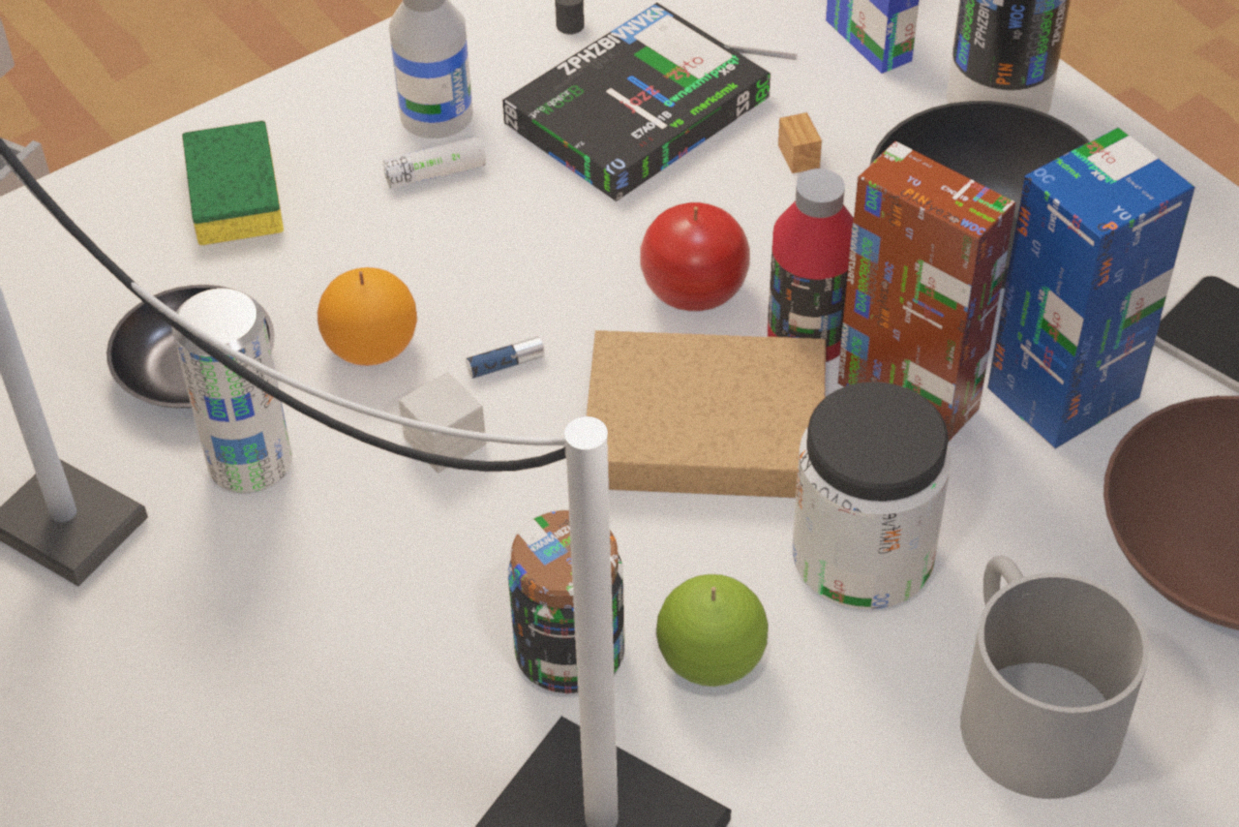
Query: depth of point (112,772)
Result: ~1.16 m.
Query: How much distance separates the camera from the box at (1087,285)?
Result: ~1.20 m.
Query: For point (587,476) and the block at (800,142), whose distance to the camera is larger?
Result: The block at (800,142).
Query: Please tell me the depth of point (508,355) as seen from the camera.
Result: ~1.35 m.
